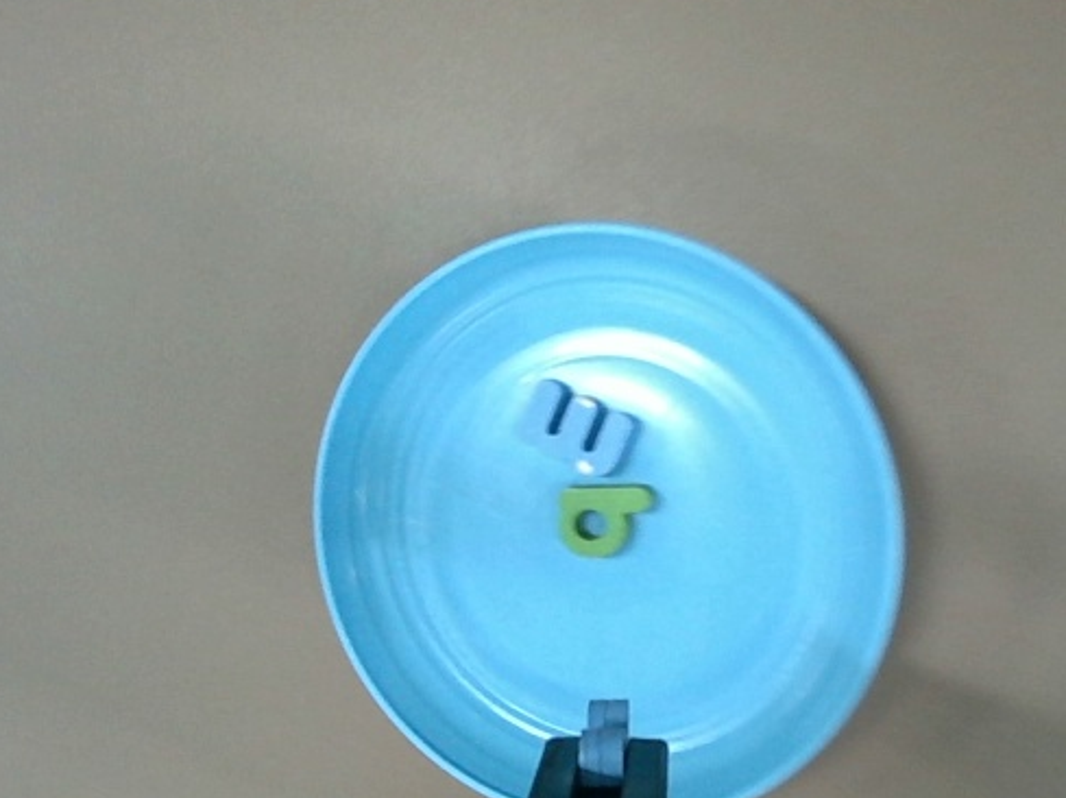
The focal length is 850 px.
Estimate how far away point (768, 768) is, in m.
0.272
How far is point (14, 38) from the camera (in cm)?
32.8
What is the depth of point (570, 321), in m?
0.280
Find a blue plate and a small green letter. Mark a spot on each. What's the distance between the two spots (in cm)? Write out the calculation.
Blue plate: at (609, 474), depth ≈ 28.5 cm
Small green letter: at (594, 528), depth ≈ 29.0 cm
Offset across the image ≈ 1.9 cm
Depth offset = 29.0 − 28.5 = 0.5 cm
Straight-line distance = √(offset across the image² + depth offset²) = √(1.9² + 0.5²) = 2.0 cm
